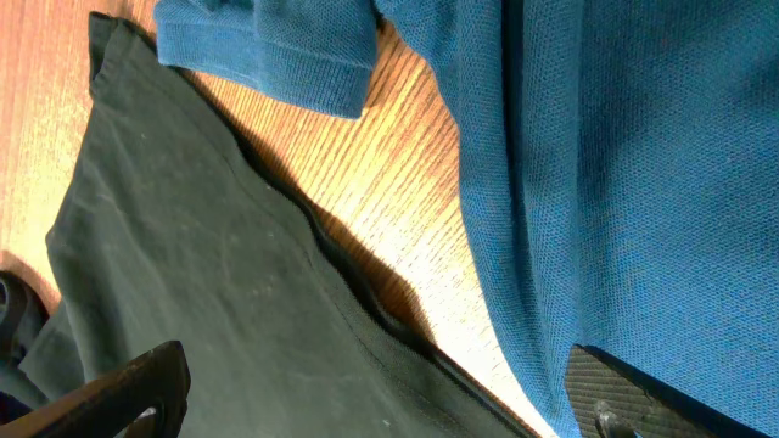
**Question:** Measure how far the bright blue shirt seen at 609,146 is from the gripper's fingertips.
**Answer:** approx. 0.092 m

